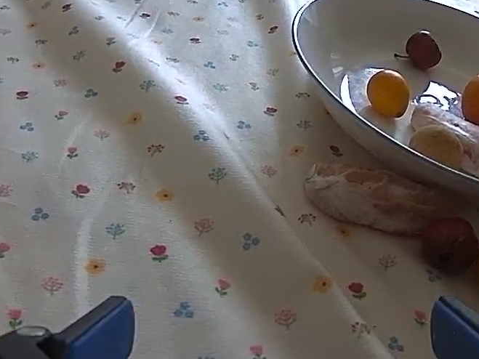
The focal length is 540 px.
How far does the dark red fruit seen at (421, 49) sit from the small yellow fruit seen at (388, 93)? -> Roughly 7.3cm
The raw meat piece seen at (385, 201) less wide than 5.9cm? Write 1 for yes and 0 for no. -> 1
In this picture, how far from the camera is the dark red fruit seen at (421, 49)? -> Roughly 34.4cm
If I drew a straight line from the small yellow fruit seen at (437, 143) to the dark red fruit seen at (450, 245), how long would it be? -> Roughly 5.9cm
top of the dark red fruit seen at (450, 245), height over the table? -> Roughly 2.0cm
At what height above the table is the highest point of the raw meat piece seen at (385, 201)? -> Roughly 2.3cm
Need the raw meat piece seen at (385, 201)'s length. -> Roughly 6.3cm
